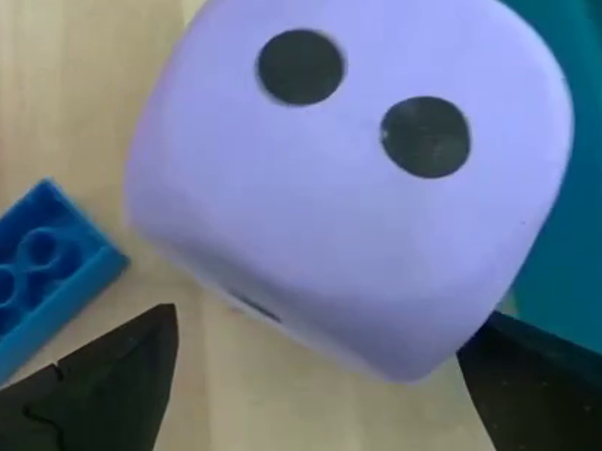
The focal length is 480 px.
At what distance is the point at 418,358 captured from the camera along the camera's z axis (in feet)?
0.26

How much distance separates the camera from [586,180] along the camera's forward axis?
12.3 cm

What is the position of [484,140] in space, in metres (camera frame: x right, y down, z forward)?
(0.031, -0.014, 0.083)

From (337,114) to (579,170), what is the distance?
3.06 inches

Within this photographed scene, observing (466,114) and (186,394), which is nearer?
(466,114)

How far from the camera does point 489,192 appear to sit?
81 millimetres

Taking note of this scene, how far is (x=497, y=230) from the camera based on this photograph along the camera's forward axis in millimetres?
81

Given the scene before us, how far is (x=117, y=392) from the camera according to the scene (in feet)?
0.23

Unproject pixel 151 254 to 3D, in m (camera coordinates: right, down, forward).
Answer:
(-0.051, 0.010, 0.158)

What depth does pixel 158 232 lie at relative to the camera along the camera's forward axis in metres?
0.08

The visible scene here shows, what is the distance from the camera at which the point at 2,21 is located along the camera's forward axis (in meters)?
0.18

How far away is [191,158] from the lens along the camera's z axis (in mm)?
79

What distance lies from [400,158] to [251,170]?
25 millimetres

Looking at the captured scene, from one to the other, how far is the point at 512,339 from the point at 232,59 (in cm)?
6.9

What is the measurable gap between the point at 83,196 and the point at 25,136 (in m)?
0.03

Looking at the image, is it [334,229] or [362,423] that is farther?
[362,423]

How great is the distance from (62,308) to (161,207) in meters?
0.07

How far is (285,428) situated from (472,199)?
0.10m

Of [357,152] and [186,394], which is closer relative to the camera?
[357,152]

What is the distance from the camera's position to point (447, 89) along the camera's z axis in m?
0.08

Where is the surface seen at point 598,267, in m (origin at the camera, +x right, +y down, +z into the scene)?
(0.072, 0.010, 0.121)
